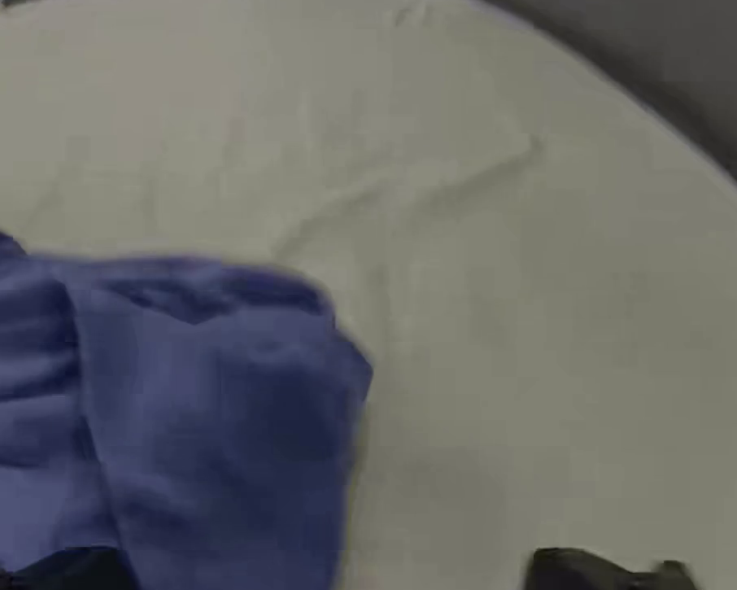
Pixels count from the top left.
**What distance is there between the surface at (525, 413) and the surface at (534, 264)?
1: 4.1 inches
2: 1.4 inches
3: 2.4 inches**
1

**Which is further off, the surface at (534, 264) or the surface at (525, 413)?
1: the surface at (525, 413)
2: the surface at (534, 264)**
2

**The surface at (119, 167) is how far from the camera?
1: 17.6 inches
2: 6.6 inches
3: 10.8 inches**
3

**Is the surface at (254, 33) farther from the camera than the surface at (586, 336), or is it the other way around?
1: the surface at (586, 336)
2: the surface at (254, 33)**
2

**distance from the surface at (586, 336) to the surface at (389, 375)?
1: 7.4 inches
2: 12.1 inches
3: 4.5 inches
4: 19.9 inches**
3

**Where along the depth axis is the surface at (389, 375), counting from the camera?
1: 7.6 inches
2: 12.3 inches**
1

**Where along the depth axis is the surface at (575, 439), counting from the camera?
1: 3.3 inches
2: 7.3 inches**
2

